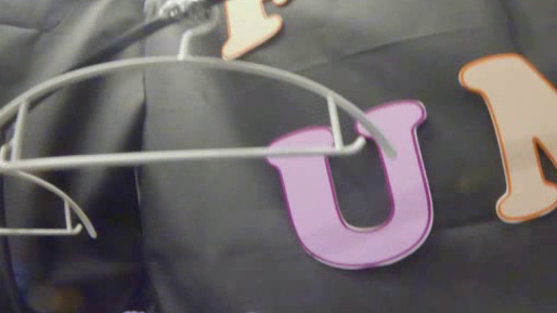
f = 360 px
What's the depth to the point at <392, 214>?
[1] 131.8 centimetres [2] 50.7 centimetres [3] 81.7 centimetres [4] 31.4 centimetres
[2]
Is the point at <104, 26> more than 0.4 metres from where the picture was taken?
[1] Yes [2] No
[1]
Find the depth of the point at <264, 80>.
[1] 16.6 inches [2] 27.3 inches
[2]
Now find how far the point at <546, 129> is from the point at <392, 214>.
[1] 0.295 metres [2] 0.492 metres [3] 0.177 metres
[1]
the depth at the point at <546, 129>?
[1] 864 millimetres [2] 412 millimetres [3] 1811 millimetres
[2]
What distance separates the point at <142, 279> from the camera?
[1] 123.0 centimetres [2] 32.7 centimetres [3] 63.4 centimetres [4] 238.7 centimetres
[3]
